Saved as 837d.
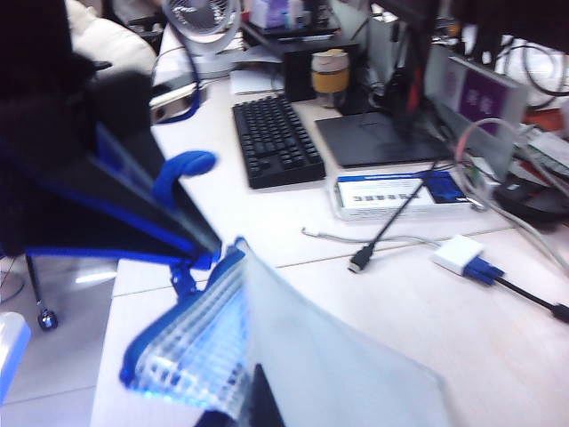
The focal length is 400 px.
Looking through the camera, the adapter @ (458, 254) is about 0.51 m away.
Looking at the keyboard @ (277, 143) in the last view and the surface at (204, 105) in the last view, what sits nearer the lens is the keyboard @ (277, 143) in the last view.
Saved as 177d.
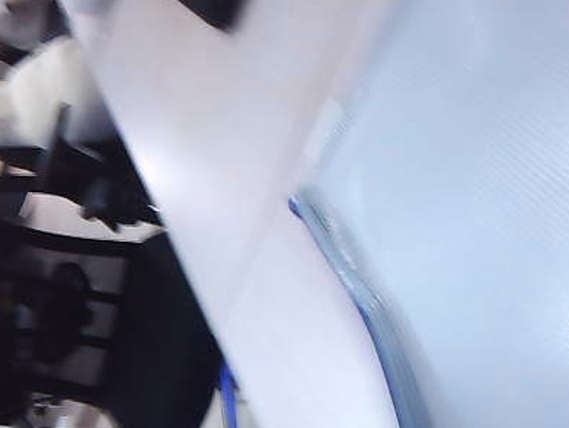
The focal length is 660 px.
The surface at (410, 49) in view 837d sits 0.72 m from the camera.
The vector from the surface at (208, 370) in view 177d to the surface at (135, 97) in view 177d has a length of 0.70 m.
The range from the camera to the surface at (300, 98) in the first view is 1.04 m.
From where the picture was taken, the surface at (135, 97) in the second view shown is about 0.89 m away.
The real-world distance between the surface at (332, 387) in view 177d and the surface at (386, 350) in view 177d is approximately 0.05 m.
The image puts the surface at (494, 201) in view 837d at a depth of 0.61 m.
